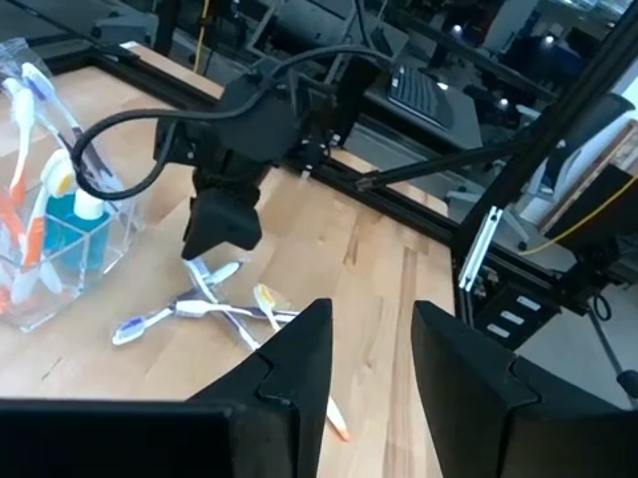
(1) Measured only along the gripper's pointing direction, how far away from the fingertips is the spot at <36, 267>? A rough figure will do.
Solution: 20 cm.
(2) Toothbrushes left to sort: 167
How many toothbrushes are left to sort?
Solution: There are 167 toothbrushes left to sort.
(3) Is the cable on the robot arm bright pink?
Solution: No, it's black.
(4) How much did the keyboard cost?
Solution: Can't tell from the photo.
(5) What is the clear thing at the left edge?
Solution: It is a transparent container holding toothbrushes and a bottle.
